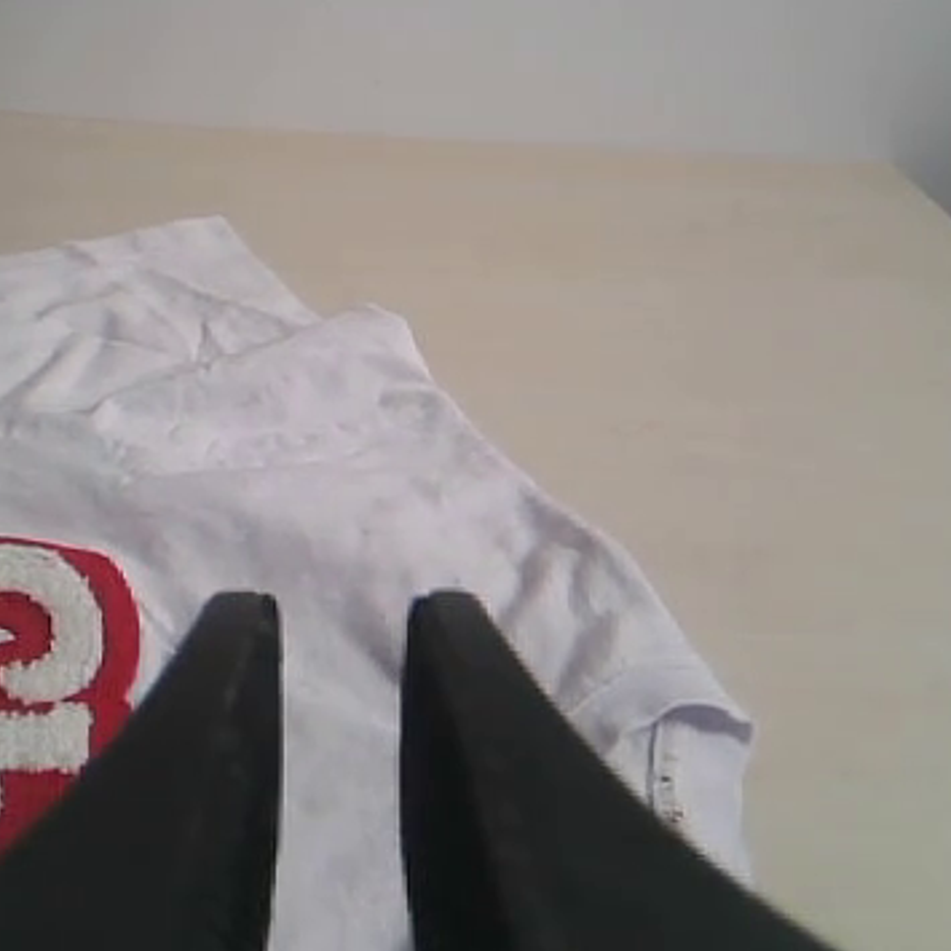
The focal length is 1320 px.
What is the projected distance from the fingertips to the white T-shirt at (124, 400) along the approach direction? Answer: 30.4 centimetres
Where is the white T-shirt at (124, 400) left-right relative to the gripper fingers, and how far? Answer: Left 6.8 centimetres
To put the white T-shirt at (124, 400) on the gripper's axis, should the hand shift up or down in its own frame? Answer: Down
